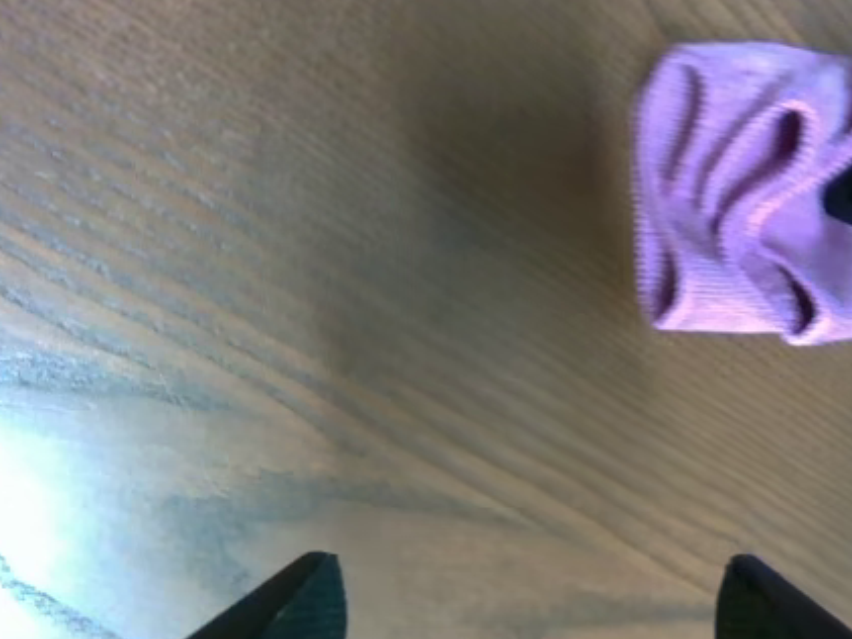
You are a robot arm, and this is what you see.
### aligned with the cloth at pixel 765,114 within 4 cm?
no

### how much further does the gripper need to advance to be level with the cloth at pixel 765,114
The approach-axis offset between the TCP and the cloth at pixel 765,114 is 182 mm.

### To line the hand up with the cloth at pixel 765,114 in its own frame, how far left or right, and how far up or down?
Aligning the claw with the cloth at pixel 765,114 in the tool frame takes 88 mm right and 46 mm up.

